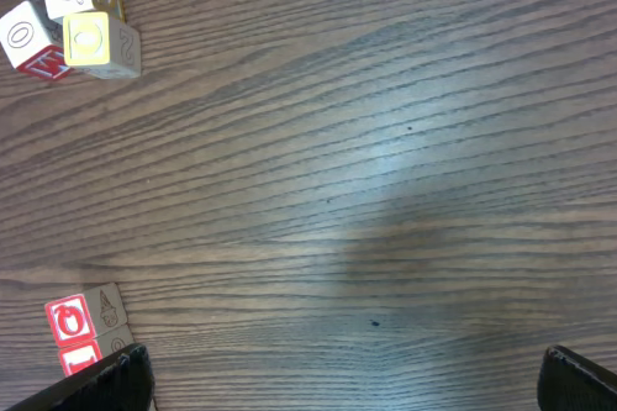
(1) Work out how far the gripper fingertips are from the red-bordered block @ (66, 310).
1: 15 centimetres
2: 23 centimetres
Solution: 2
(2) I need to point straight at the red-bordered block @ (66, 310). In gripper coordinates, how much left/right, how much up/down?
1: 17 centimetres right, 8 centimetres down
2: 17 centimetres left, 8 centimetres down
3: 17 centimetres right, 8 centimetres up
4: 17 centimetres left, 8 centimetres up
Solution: 2
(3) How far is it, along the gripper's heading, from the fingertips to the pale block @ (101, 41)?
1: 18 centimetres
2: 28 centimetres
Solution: 1
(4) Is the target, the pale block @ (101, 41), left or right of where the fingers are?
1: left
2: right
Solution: 1
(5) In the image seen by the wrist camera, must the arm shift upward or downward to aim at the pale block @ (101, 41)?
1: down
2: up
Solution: 2
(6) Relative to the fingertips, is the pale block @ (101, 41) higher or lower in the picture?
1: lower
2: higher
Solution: 2
